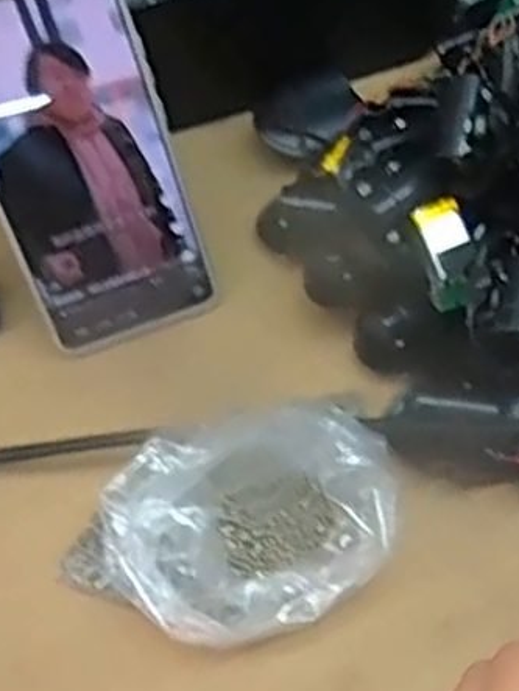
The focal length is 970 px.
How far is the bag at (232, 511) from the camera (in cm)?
38.4
